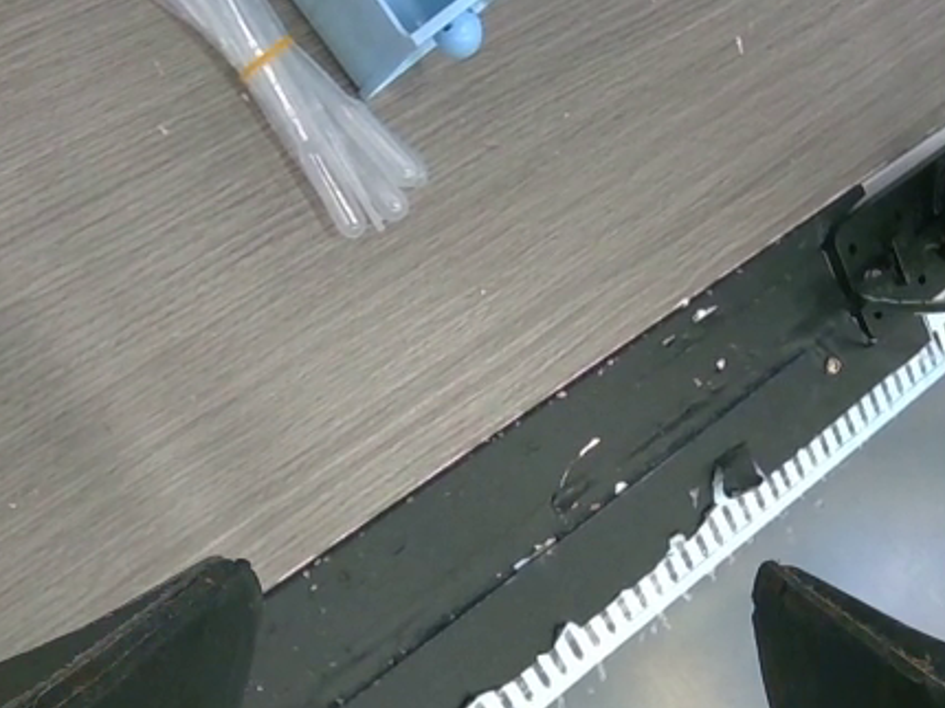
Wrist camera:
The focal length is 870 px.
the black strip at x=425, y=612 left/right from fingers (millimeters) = 40 left
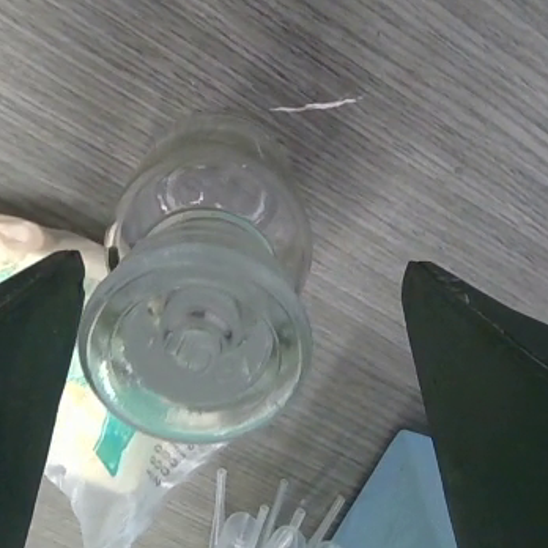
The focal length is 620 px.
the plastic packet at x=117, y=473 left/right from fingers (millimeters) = 37 left
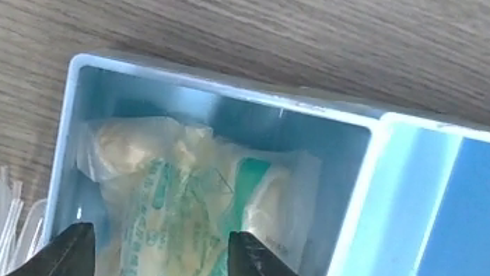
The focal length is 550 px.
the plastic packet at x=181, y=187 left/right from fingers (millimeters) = 7 right
